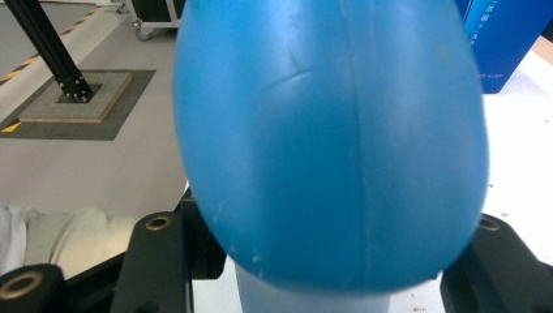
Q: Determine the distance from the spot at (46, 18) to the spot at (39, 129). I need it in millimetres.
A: about 503 mm
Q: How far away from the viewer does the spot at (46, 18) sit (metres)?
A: about 1.258 m
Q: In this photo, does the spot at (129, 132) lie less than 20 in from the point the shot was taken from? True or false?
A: false
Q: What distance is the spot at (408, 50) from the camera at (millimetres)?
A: about 48 mm
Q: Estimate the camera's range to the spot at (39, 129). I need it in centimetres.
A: about 133.5 cm
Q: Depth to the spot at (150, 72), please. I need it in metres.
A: about 1.671 m
